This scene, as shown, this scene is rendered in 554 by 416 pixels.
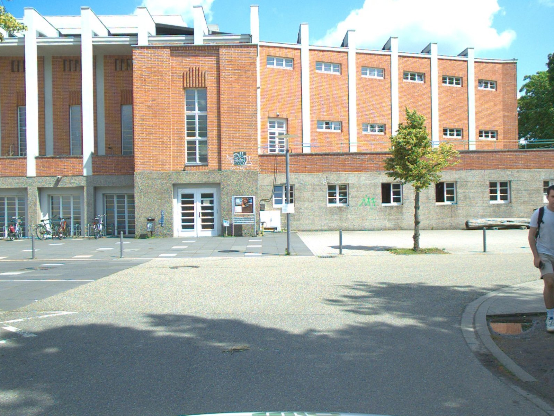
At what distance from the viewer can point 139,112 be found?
89.5 feet

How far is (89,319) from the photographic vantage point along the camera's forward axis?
7.17m

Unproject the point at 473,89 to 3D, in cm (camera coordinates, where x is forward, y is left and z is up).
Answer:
(3860, -1346, 773)

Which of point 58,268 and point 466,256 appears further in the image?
point 466,256

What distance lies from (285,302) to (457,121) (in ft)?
107

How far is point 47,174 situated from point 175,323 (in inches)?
974

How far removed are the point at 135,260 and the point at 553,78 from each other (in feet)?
137

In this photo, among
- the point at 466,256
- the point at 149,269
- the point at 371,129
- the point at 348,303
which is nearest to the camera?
the point at 348,303

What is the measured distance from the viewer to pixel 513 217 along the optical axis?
3031 cm

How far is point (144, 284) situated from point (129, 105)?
2283 cm

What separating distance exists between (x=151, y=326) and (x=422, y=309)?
3965mm

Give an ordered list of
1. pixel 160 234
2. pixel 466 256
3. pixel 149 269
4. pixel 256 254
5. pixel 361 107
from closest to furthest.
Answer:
pixel 149 269 → pixel 466 256 → pixel 256 254 → pixel 160 234 → pixel 361 107

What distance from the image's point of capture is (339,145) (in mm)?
33958

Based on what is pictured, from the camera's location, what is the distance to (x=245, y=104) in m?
27.4

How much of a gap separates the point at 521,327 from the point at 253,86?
71.7 ft

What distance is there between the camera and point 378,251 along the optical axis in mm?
19628

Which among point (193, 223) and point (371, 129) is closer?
point (193, 223)

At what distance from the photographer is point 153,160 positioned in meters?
27.3

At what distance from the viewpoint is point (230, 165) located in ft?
90.0

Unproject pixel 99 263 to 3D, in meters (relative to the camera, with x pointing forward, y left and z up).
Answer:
(16.61, 5.30, -1.58)

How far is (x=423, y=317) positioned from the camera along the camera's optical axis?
762 cm

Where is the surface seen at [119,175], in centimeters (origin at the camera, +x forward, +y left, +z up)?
(2929, 829, 163)

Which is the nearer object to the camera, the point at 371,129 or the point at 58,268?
the point at 58,268
